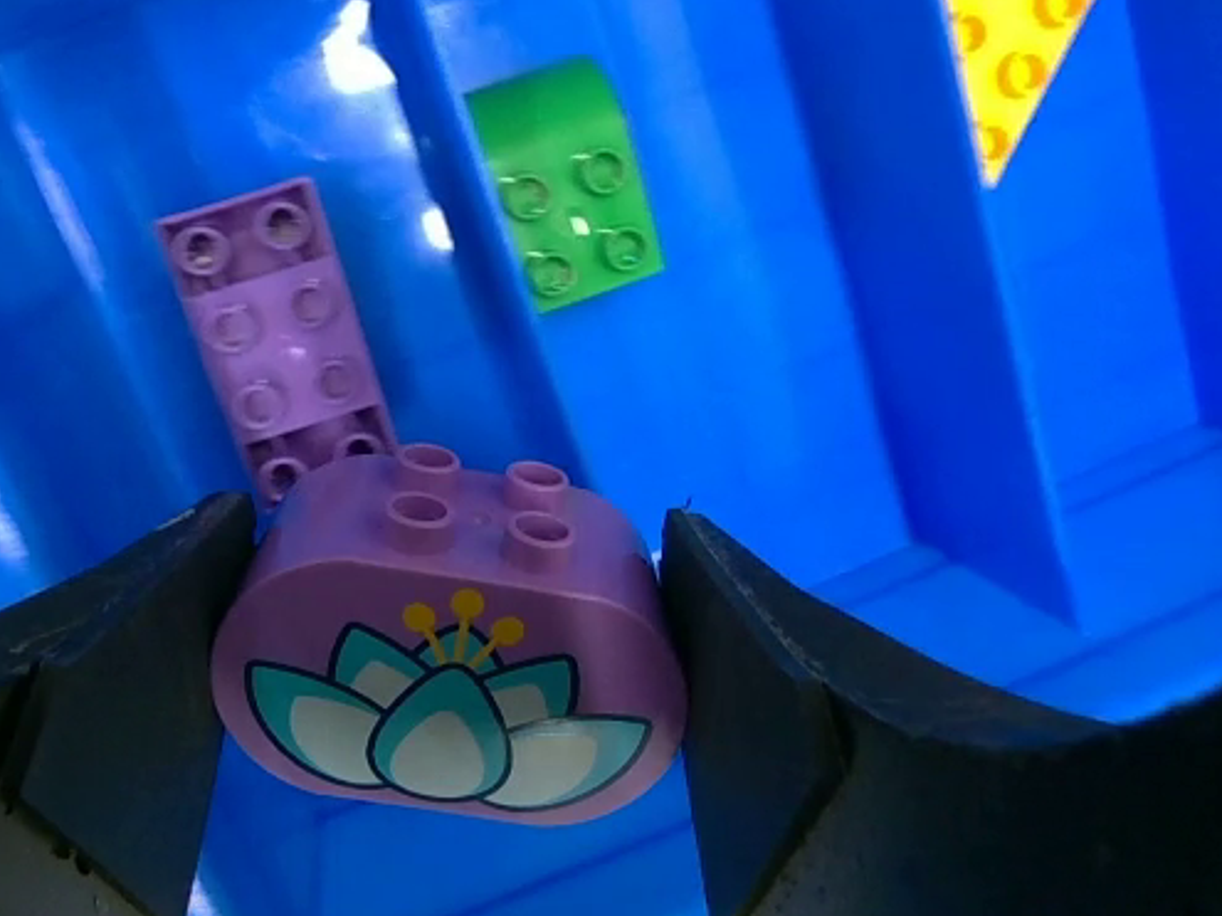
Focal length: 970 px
Check which of the green brick at <551, 124> and the flower-printed purple brick at <440, 638> is farther from the camera.
The green brick lies farther out.
Tell me the distance from the viewpoint to the blue tray.
It's roughly 18.0 centimetres from the lens.
Quick one: is the flower-printed purple brick at <440, 638> under 7.8 centimetres wide?
yes
